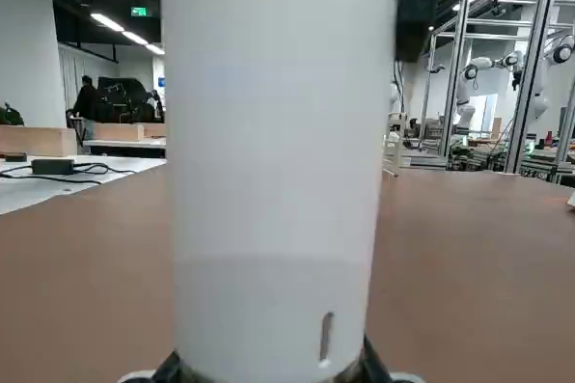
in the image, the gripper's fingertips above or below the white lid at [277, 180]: Below.
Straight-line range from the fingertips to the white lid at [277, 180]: 9.0 cm.
